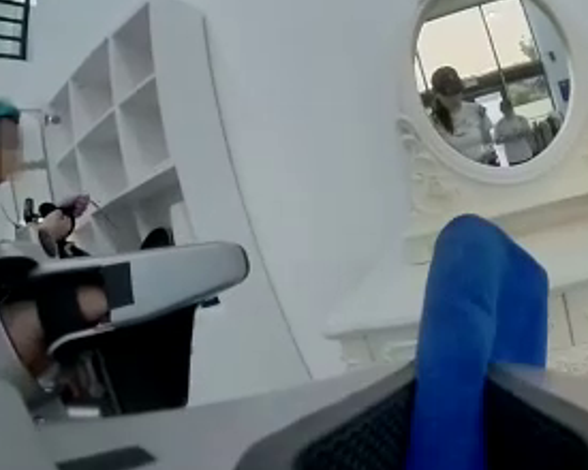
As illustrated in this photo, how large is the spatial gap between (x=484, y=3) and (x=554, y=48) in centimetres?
25.8

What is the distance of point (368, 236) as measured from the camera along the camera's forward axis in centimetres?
106.6

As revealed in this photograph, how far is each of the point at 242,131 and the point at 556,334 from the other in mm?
1203

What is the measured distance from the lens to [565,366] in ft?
1.447

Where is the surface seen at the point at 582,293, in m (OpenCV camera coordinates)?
(0.475, 0.120, 0.404)

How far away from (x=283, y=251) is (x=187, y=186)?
1.323 feet

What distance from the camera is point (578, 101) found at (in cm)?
58.1

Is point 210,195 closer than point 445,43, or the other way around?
point 445,43

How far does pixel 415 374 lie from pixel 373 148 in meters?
0.964

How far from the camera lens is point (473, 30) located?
0.739m

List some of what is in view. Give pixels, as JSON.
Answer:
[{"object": "mirror", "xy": [490, 82]}]

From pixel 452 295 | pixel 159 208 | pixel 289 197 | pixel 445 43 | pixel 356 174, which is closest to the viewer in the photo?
pixel 452 295

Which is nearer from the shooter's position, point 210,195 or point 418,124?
point 418,124

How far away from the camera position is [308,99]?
107.7 centimetres

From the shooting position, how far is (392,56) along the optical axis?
87.7cm

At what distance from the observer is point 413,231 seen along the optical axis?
32.66 inches

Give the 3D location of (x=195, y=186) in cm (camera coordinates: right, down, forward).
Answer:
(-33.8, -15.7, 118.6)

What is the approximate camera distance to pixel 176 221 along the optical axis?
4.133ft
